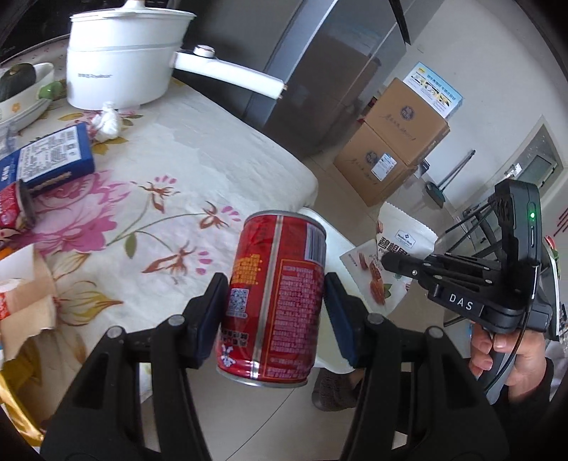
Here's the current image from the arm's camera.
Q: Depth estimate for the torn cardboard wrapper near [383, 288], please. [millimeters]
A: 185
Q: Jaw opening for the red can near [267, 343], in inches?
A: 1.7
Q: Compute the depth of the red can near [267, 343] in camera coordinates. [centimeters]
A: 8.0
